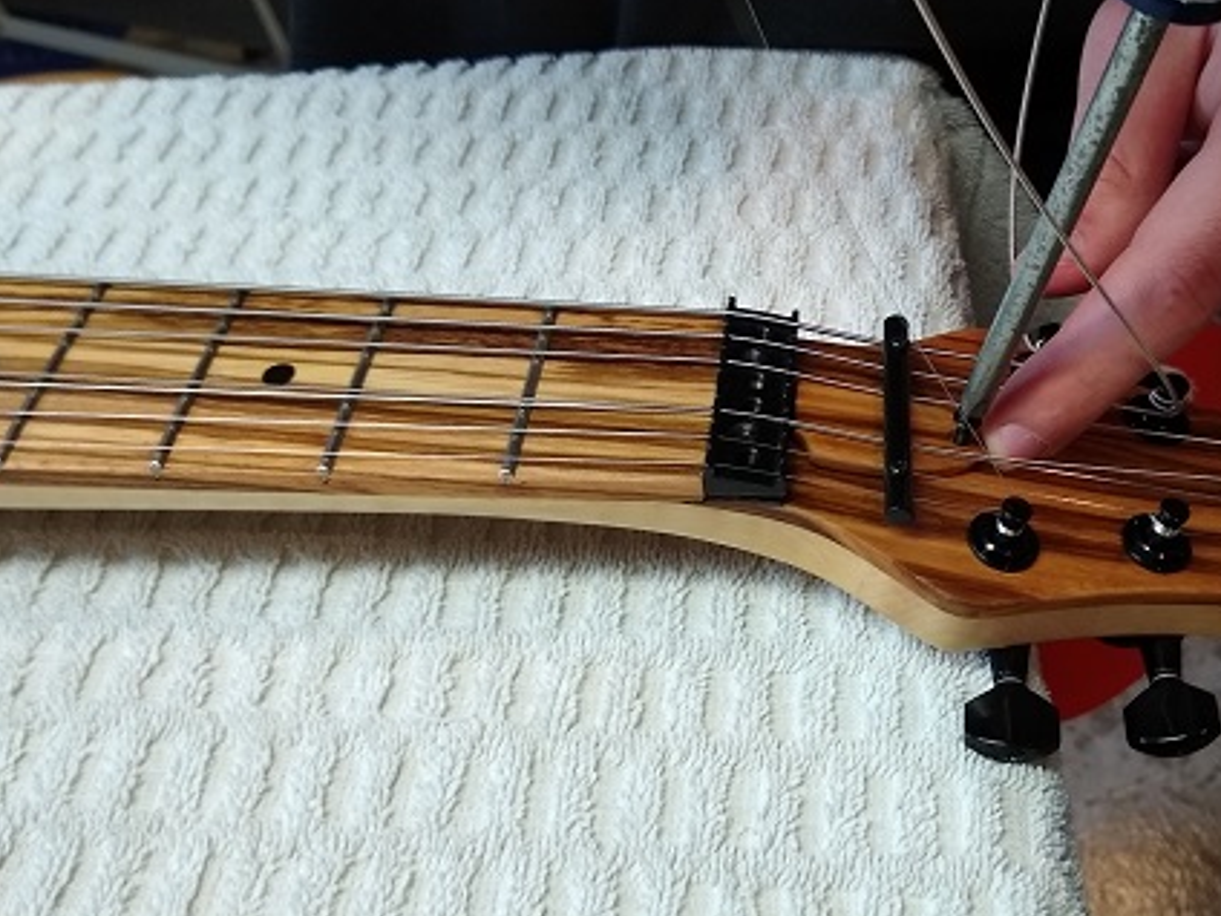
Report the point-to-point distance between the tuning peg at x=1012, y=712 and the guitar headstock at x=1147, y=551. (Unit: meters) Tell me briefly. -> It comes to 0.046 m.
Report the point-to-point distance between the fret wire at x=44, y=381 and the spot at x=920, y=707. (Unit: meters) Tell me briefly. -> It comes to 0.196 m.
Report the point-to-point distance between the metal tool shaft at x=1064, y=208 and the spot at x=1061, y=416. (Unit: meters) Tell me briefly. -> It comes to 0.066 m.
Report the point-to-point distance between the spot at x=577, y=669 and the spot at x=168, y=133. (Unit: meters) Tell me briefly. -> It comes to 0.191 m.
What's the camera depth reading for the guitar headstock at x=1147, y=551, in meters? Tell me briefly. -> It's 0.456 m away.
